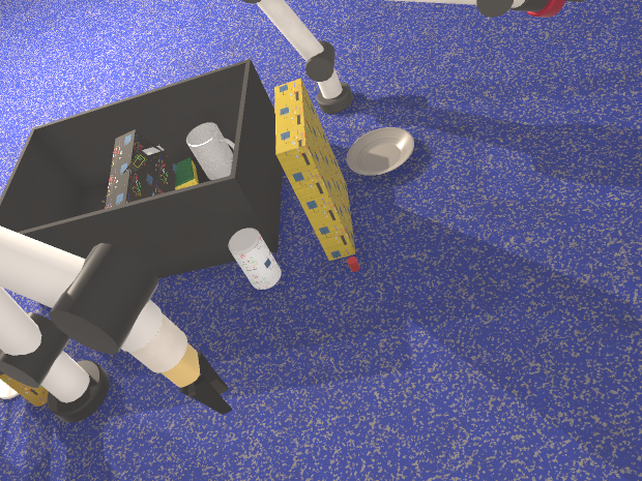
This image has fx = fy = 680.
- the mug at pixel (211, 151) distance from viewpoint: 1.59 m.
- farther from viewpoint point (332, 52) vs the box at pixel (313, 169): Point (332, 52).
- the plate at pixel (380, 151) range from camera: 1.52 m.
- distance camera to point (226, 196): 1.31 m.
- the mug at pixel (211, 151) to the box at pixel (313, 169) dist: 0.48 m.
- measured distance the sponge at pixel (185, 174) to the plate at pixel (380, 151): 0.48 m.
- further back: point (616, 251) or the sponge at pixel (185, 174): The sponge at pixel (185, 174).
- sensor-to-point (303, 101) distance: 1.24 m.
